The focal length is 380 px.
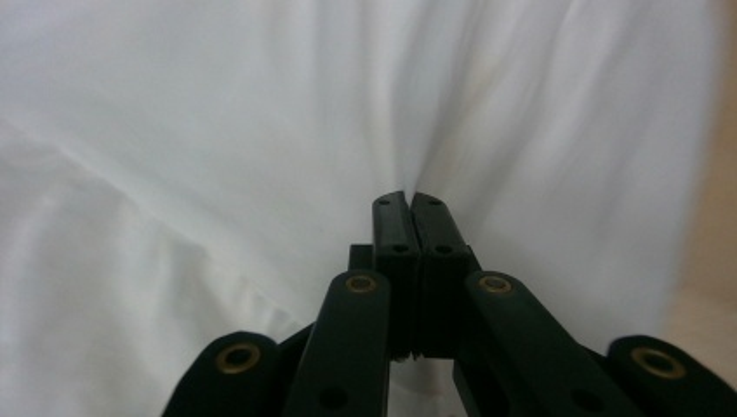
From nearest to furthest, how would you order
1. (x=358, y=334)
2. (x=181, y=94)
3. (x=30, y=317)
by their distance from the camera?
(x=358, y=334), (x=30, y=317), (x=181, y=94)

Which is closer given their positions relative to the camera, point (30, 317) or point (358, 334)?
point (358, 334)

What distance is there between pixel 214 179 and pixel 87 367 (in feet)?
0.28

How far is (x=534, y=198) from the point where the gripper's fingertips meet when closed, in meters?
0.06

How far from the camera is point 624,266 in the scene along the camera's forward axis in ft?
0.40

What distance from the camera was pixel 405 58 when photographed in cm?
16.6

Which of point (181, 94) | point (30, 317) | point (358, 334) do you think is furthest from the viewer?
point (181, 94)

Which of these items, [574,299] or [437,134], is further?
[437,134]

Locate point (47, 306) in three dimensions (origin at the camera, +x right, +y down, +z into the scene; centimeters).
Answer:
(-12.7, 3.9, 14.9)

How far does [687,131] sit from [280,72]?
0.18 m

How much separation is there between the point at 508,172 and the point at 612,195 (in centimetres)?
3.7

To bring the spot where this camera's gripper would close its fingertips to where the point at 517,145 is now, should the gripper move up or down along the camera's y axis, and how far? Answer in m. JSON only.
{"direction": "up", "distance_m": 0.032}

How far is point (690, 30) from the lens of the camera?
0.566 ft

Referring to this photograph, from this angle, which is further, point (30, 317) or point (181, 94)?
point (181, 94)

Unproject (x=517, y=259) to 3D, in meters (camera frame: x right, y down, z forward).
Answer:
(0.051, 0.018, 0.128)

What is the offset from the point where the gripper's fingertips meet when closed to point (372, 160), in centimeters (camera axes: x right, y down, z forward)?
(-0.7, -2.6, 4.5)

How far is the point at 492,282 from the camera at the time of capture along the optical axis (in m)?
0.07

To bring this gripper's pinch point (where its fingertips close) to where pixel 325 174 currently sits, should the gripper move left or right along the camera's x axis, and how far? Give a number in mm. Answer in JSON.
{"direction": "left", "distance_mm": 27}

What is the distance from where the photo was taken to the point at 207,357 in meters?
0.06

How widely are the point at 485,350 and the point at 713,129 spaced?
0.527 feet

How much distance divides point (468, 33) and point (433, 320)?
0.14 metres

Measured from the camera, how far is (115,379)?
13.5 centimetres

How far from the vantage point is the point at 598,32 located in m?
0.17

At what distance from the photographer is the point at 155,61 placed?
0.669ft

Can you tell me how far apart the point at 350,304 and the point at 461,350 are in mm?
28

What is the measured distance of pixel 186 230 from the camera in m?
0.16

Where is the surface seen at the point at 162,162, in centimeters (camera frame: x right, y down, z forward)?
(-9.6, -2.1, 17.6)
